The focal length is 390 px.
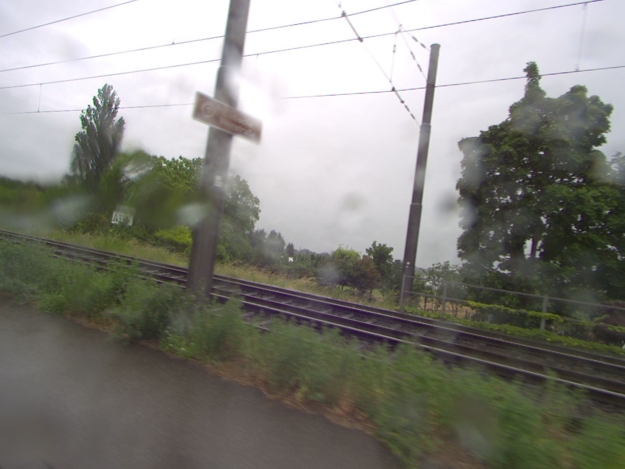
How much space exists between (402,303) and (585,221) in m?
5.86

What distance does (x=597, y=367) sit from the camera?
781 centimetres

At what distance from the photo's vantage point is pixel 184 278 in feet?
44.1

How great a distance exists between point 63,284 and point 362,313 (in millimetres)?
7254

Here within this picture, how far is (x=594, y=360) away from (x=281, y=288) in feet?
28.9

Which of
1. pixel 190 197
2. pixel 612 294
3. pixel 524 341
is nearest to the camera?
pixel 524 341

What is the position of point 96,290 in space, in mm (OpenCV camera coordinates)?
(-2760, 691, 4886)

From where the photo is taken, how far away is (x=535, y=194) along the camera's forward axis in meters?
12.7

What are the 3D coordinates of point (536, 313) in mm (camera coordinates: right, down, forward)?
(6563, 2220, 11255)

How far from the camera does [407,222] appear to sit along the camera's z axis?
510 inches

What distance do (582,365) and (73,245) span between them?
20445 mm

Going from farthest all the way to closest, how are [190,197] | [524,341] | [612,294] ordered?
[190,197], [612,294], [524,341]

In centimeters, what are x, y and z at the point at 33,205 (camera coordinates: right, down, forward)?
(-3739, -374, 5149)

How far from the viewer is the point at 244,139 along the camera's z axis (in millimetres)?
4986

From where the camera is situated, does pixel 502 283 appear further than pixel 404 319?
Yes

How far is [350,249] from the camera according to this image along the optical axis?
1388 inches

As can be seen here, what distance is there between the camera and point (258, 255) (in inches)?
1735

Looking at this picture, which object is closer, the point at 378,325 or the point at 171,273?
the point at 378,325

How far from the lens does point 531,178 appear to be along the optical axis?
13970 millimetres

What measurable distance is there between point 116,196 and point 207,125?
39583mm

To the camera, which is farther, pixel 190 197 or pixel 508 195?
pixel 190 197

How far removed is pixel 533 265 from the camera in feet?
41.4

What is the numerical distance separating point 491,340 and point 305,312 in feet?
14.4
